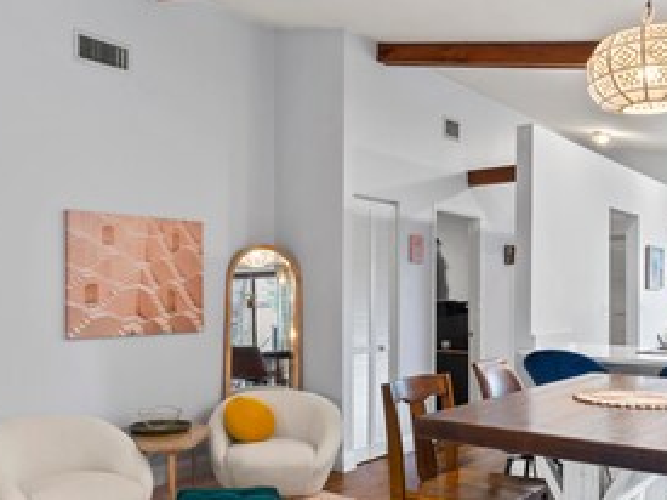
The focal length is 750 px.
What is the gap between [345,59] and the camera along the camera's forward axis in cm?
545

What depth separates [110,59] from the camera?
463 centimetres

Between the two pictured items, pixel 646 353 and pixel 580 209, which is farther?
pixel 580 209

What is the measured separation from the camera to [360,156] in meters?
5.56

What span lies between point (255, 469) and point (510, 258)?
413 centimetres

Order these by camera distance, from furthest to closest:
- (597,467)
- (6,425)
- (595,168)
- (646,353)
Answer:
(595,168)
(646,353)
(6,425)
(597,467)

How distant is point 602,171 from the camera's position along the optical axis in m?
6.59

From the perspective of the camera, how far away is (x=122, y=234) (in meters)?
4.61

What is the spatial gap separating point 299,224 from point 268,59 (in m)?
1.24

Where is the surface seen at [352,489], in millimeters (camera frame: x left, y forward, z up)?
(-131, 4820, -1583)

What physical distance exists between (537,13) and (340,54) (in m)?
1.42

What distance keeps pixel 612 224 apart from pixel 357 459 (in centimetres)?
353

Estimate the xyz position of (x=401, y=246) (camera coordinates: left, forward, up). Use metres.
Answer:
(-0.55, 6.05, 0.01)

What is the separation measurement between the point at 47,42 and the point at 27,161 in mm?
681

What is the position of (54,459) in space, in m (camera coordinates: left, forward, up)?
(1.48, 3.93, -1.12)

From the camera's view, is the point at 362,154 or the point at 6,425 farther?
the point at 362,154

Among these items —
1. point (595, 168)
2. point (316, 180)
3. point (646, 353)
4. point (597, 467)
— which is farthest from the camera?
point (595, 168)

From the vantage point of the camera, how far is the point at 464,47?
18.4ft

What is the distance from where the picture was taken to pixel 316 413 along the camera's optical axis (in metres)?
4.81

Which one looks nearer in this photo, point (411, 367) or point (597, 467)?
point (597, 467)

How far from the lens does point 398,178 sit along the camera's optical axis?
6001mm

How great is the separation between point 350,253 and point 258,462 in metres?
1.70

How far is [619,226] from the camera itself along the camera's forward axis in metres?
7.37
